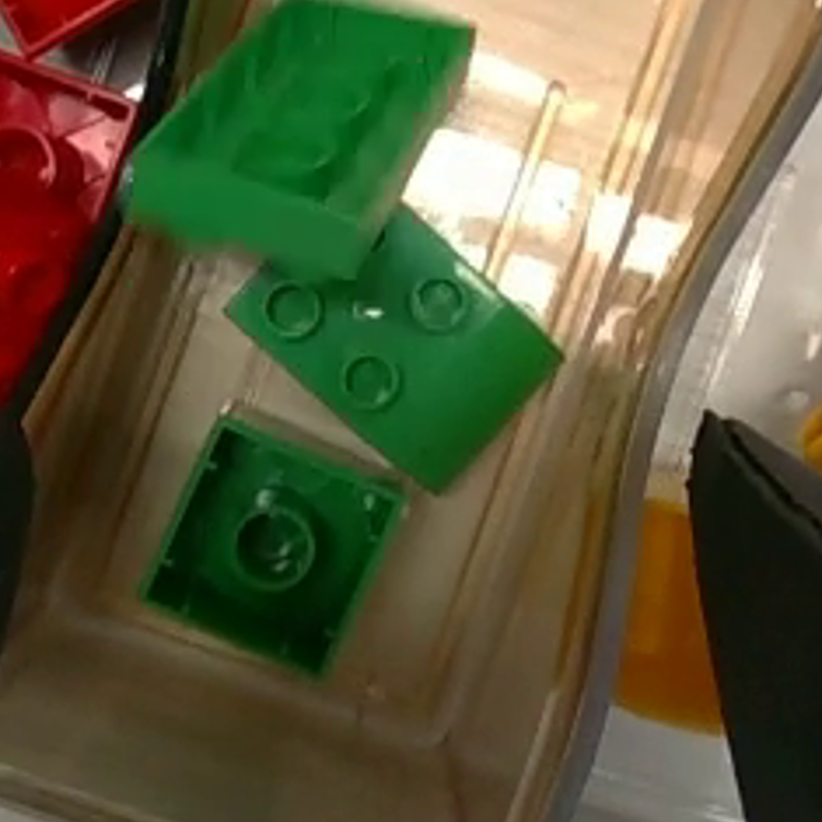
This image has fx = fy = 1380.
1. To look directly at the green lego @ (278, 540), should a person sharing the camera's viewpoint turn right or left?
Left.
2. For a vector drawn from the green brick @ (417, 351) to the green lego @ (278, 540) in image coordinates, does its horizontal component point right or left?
Left.
